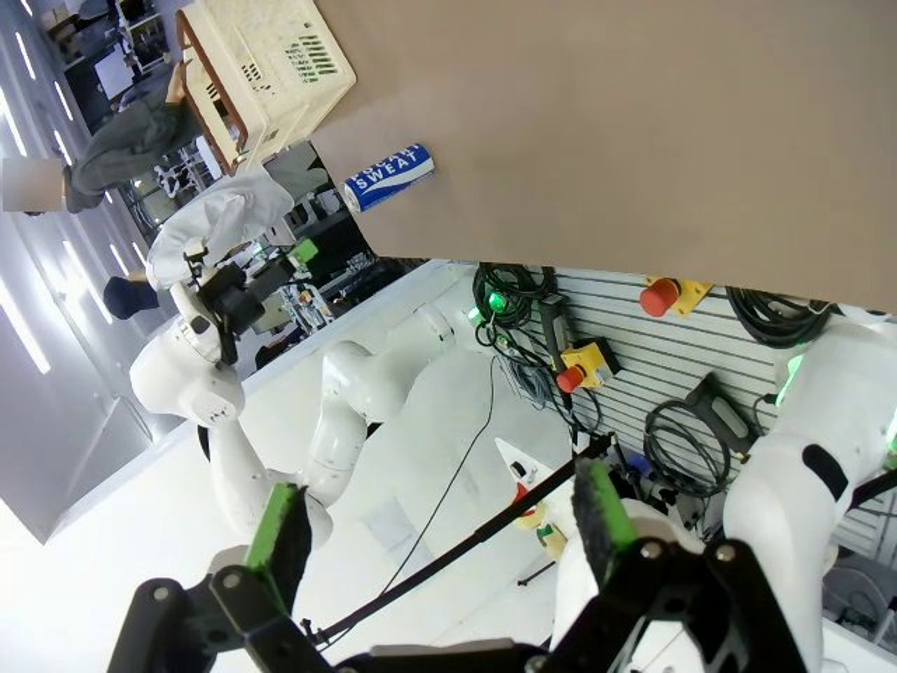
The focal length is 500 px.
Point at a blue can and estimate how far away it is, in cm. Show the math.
Position in the image: (390, 174)
Endpoints: (348, 199), (430, 154)
Apparent span = √((430 − 348)² + (199 − 154)²) = 94 px
Actual span ≈ 13.6 cm
Distance = focal length × actual span / apparent span = 500 × 13.6 / 94 = 72.3 cm
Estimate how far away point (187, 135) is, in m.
1.58
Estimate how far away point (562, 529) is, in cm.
127.0
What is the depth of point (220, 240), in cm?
174.5
